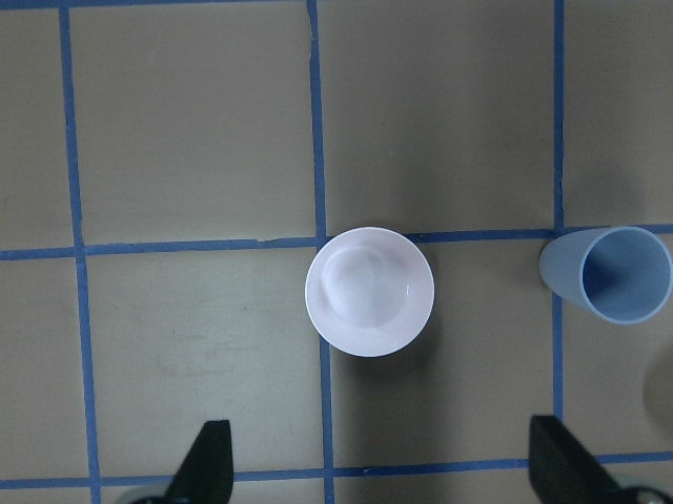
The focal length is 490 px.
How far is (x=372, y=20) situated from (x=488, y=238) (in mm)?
242

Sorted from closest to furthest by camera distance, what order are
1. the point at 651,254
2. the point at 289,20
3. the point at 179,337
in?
the point at 651,254, the point at 289,20, the point at 179,337

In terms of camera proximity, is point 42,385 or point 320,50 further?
point 42,385

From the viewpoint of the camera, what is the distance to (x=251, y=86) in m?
0.48

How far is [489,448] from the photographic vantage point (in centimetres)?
52.2

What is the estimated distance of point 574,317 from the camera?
510 mm

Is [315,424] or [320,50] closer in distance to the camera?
[320,50]

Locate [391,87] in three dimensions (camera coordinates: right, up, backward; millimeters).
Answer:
(45, 159, -478)

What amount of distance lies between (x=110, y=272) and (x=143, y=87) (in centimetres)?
18.5

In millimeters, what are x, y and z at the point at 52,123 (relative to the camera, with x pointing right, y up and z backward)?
(-285, 124, -476)

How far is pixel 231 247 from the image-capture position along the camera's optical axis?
1.618 ft

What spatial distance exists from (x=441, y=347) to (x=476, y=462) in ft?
0.43

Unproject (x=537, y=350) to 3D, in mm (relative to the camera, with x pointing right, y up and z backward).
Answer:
(201, -104, -512)

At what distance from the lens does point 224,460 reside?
0.13 meters

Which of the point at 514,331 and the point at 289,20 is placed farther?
the point at 514,331

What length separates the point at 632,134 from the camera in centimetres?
48.7

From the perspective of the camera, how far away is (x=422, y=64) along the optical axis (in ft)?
1.56

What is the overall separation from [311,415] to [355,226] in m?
0.20

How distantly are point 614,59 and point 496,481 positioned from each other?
1.469ft

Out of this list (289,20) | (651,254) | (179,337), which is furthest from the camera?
(179,337)

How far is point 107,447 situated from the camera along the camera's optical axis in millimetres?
512

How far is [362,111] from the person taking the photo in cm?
48.1

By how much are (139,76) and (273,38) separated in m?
0.14
